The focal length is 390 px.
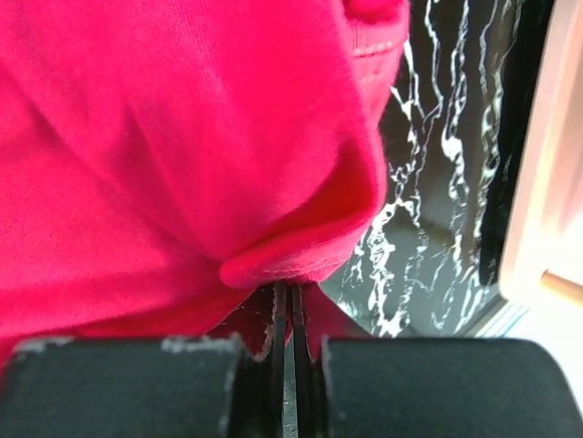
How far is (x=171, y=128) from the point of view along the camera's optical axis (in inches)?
4.93

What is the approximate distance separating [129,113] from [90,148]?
0.055 ft

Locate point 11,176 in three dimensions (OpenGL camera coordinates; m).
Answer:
(-0.086, 0.013, -0.120)

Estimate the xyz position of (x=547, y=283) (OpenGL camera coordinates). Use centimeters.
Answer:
(30.8, -7.8, -46.5)

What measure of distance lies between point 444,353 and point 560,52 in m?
0.348

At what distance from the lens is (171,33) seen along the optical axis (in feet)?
0.375

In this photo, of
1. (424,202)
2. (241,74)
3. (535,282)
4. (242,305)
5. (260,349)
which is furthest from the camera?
(535,282)

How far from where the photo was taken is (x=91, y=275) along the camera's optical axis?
0.137 meters

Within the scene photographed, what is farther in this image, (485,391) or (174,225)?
(174,225)

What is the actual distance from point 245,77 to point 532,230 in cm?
36.3

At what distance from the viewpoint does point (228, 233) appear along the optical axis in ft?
0.458

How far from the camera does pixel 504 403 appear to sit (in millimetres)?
31

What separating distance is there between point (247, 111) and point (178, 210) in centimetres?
4.2

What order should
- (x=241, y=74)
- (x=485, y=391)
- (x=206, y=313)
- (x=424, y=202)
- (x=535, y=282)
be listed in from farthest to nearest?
(x=535, y=282) → (x=424, y=202) → (x=206, y=313) → (x=241, y=74) → (x=485, y=391)

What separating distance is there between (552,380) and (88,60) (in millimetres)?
132

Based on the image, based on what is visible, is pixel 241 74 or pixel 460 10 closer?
pixel 241 74

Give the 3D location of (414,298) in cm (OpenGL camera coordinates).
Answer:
(10.6, -6.9, -33.7)

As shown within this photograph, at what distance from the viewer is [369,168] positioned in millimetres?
131

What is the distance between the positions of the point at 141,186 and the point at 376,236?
0.174 metres

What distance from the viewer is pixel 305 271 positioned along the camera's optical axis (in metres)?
0.127

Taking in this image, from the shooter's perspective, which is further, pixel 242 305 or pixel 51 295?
pixel 51 295

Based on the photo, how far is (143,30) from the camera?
0.114 meters

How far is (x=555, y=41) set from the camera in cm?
28.9
